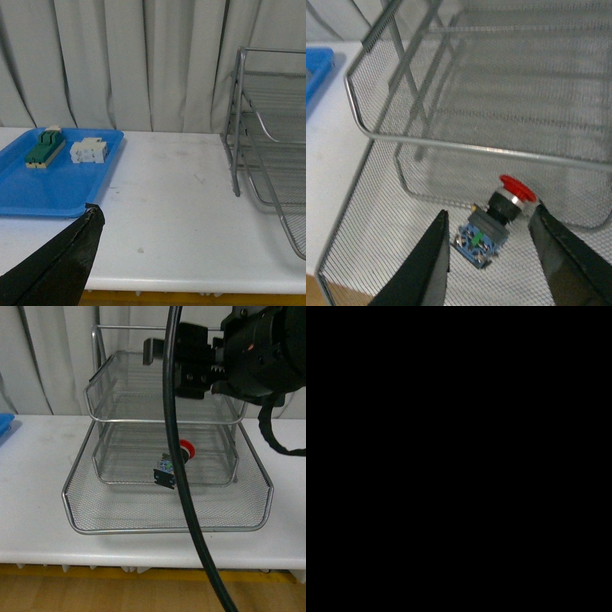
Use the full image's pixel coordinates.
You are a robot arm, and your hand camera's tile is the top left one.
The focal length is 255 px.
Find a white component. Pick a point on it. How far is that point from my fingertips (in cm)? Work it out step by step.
Where the fingertips would meet: at (201, 210), depth ≈ 10.2 cm
White component: at (88, 150), depth ≈ 58.9 cm
Ahead = object depth − fingertip depth = 58.9 − 10.2 = 48.7 cm
Right of the fingertips ≈ -21.8 cm
Down from the fingertips ≈ -3.5 cm
Straight-line distance = √(ahead² + right² + down²) = √(48.7² + (-21.8)² + (-3.5)²) = 53.5 cm
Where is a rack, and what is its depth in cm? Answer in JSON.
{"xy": [236, 127], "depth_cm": 52.1}
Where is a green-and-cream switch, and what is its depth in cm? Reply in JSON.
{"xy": [43, 147], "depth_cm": 60.6}
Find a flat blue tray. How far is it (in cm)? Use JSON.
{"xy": [14, 191], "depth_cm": 51.0}
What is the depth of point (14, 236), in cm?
41.2
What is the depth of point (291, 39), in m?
0.599
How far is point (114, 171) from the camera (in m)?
0.578
